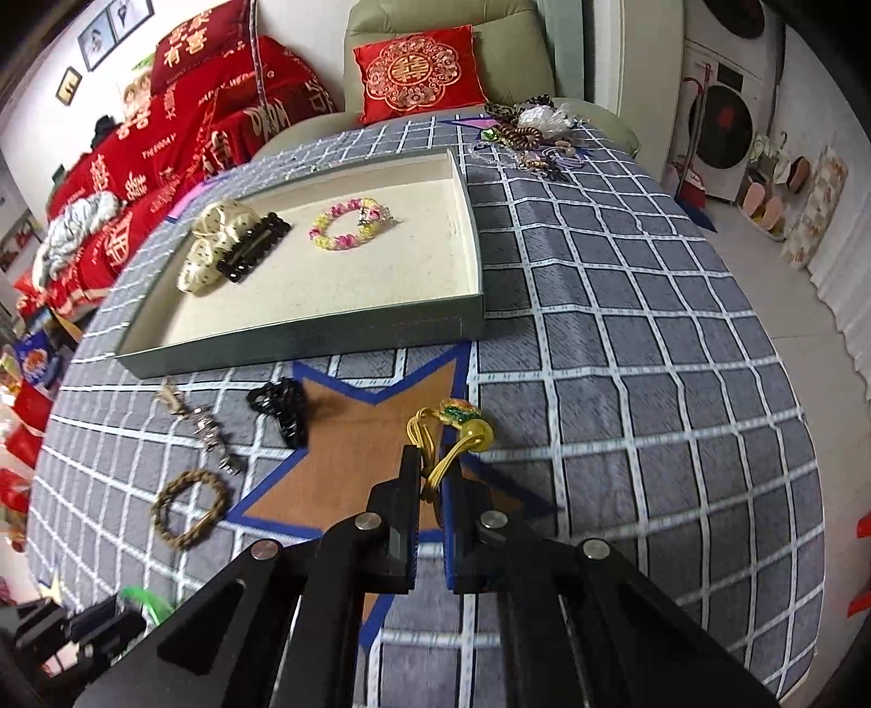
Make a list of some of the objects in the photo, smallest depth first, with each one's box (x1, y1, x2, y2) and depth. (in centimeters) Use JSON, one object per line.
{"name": "brown braided hair tie", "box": [151, 468, 229, 551], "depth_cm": 14.9}
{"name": "black beaded hair clip", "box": [247, 377, 308, 449], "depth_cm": 16.1}
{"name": "shallow rectangular box", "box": [116, 149, 483, 379], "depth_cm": 21.3}
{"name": "pink yellow beaded bracelet", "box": [309, 197, 392, 251], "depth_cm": 25.2}
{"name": "black beaded hair clip", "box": [215, 212, 291, 283], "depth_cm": 25.5}
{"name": "cream fabric scrunchie", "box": [177, 200, 261, 293], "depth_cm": 25.7}

